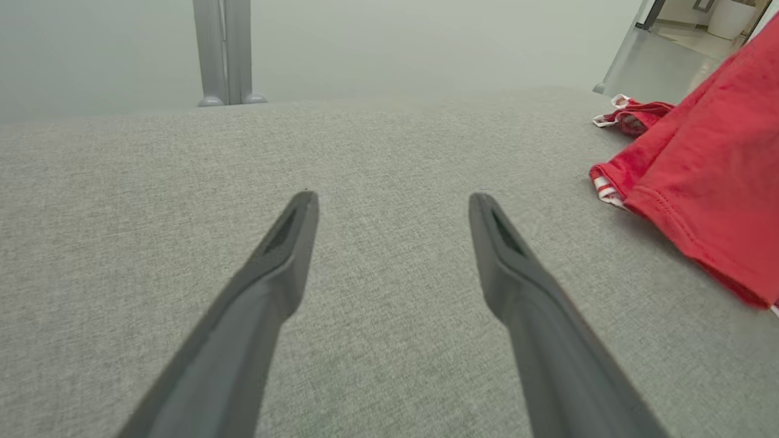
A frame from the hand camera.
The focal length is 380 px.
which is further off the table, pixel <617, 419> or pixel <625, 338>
Pixel <617, 419>.

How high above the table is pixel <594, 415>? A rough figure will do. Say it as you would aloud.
Four inches.

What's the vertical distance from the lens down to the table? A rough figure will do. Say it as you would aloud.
Six inches.

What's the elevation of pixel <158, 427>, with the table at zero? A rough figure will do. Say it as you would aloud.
Three inches.

